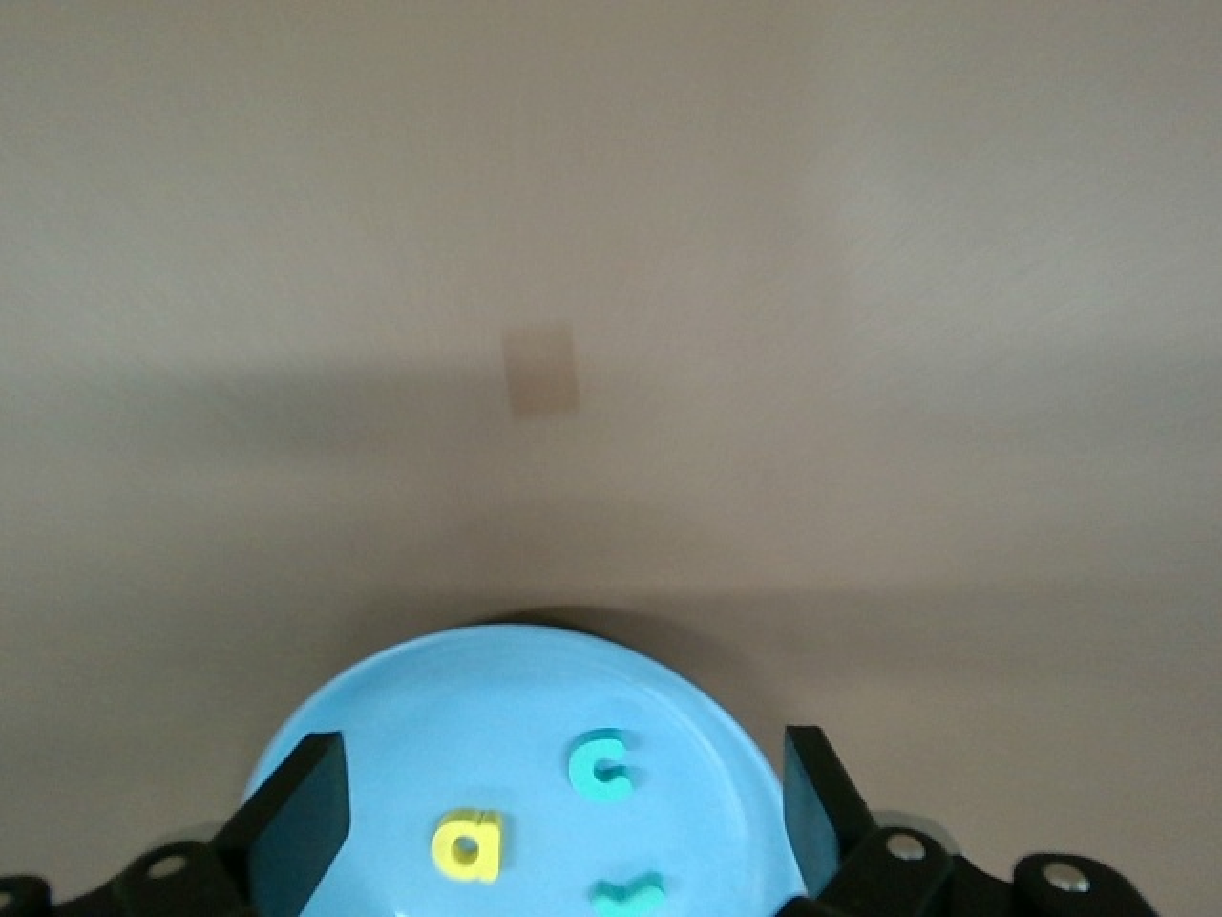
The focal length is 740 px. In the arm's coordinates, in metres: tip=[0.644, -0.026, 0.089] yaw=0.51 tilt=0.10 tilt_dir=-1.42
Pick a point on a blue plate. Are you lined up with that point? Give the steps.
Blue plate: at (631, 803)
Going straight down, the gripper lands at: (597, 591)
Error right in the image ≈ 0.011 m
Error up in the image ≈ -0.081 m
Image right, in the arm's axes = (cos(yaw), sin(yaw)) = (cos(0.51), sin(0.51)) = (0.873, 0.488)
Image up, in the arm's axes = (-sin(yaw), cos(yaw)) = (-0.488, 0.873)
Move = error right · image right + error up · image up = 0.011 · (0.873, 0.488) + (-0.081) · (-0.488, 0.873) = (0.049, -0.065) m
New position = tip + move = (0.644, -0.026) + (0.049, -0.065) = (0.693, -0.091) m
Distance to move = √(0.049² + (-0.065)²) = 0.081 m
Lined up (within 0.02 m)? 0.081 ≥ 0.02, so no
